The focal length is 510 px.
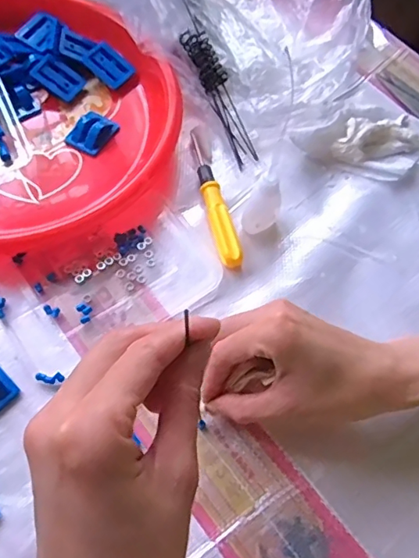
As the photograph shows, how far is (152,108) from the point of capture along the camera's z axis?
0.477 meters

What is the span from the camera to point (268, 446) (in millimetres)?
354

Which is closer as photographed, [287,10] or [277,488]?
[277,488]

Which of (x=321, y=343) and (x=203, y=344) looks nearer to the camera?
(x=203, y=344)

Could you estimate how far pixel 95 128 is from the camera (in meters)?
0.456

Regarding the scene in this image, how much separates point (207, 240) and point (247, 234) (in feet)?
0.117

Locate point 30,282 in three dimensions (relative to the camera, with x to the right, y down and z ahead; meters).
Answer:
(-0.144, 0.002, 0.402)

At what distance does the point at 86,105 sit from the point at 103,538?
0.420 meters

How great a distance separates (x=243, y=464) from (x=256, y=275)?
0.494 feet

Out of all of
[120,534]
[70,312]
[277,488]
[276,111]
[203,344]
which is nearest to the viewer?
[120,534]

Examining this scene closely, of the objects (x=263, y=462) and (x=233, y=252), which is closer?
(x=263, y=462)

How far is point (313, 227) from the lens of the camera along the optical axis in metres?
0.446

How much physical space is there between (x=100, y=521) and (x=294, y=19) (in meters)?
0.463

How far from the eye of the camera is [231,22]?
0.492 meters

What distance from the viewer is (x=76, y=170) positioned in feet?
1.487

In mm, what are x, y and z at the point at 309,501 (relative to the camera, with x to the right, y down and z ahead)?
(66, 149, 341)

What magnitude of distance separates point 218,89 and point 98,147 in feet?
0.440

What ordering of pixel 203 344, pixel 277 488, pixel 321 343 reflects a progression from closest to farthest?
1. pixel 203 344
2. pixel 321 343
3. pixel 277 488

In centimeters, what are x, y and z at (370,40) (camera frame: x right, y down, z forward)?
(17.5, -26.1, 55.6)

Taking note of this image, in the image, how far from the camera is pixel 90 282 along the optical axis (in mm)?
402

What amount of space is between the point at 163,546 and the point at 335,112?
416mm

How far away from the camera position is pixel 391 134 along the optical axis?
0.480 metres

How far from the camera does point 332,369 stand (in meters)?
0.309
